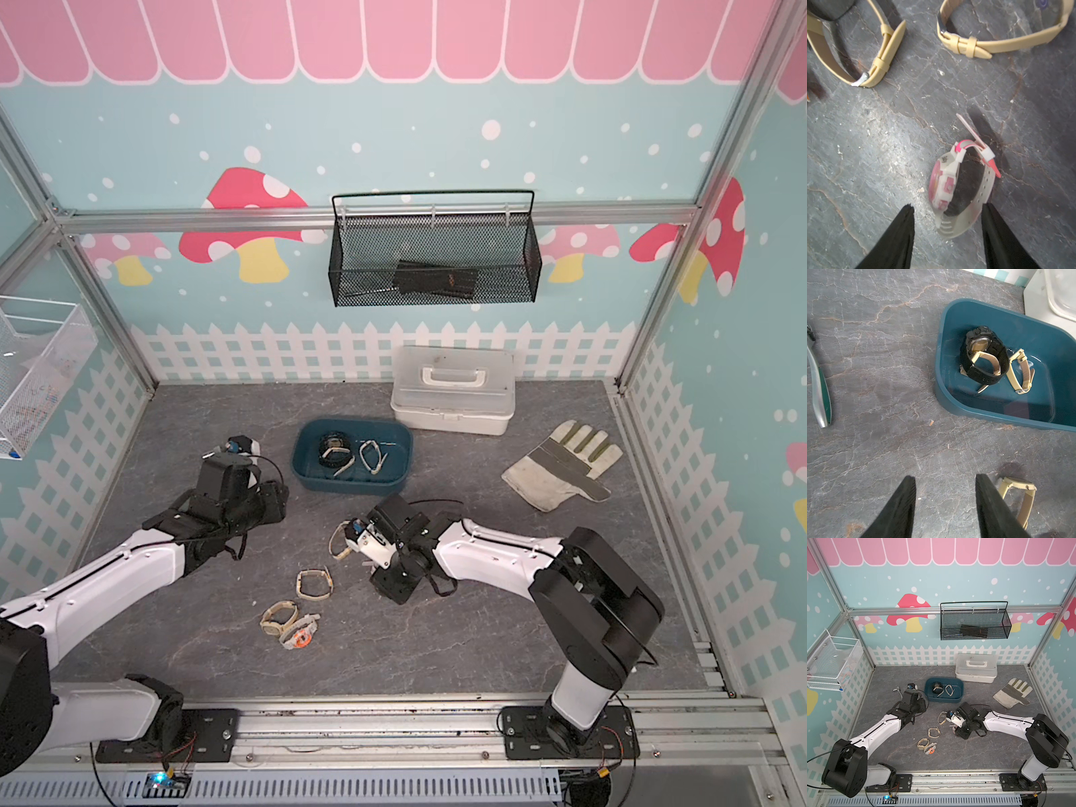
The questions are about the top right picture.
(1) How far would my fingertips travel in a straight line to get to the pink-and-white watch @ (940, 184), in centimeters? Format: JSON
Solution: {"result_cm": 2.3}
